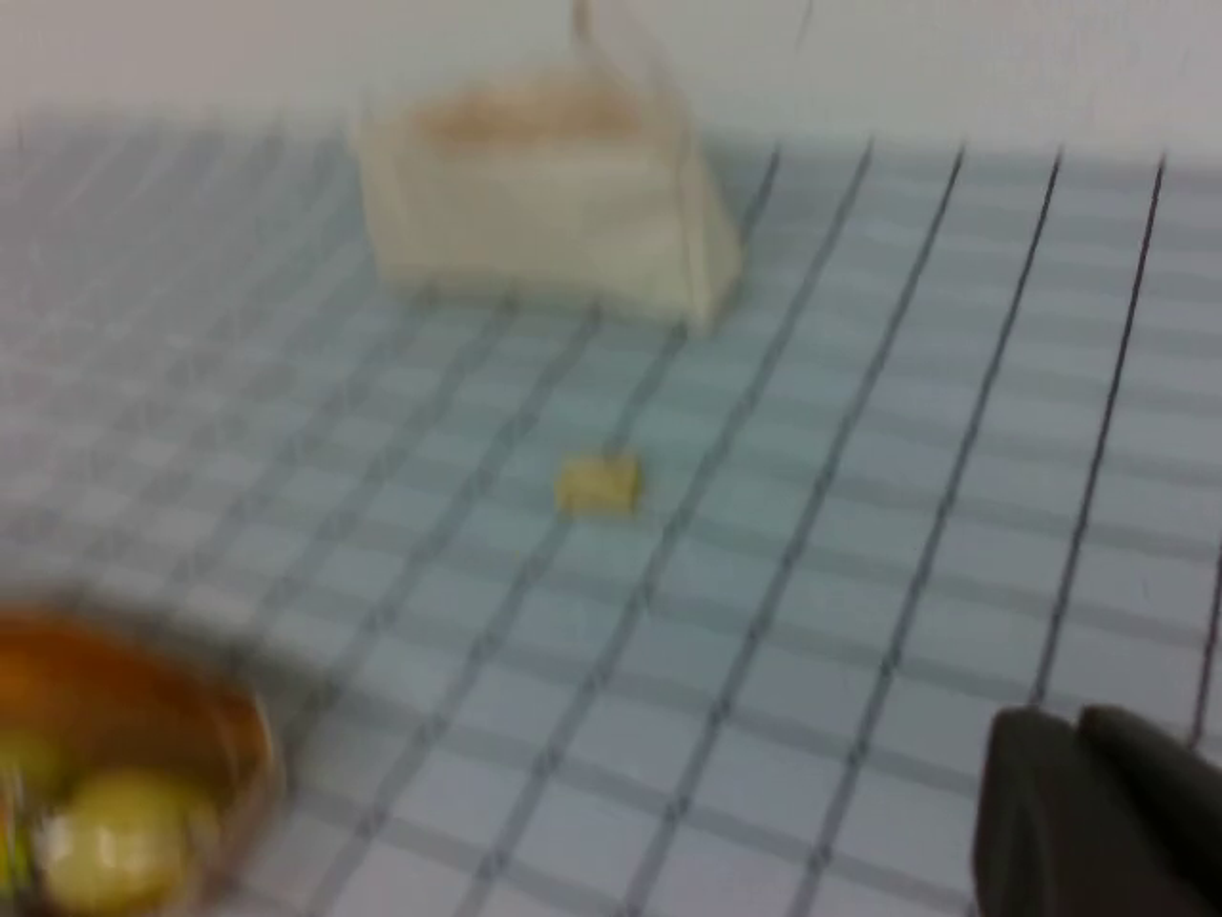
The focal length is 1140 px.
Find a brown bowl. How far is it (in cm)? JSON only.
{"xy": [136, 757], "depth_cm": 43.0}
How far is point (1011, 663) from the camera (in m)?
0.42
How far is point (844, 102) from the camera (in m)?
0.64
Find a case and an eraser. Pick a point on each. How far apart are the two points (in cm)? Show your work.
Case: at (543, 201), depth ≈ 53.6 cm
Eraser: at (596, 484), depth ≈ 50.1 cm
Offset across the image ≈ 13.4 cm
Depth offset = 53.6 - 50.1 = 3.5 cm
Total distance = √(offset across the image² + depth offset²) = √(13.4² + 3.5²) = 13.8 cm
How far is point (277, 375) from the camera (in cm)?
60.1
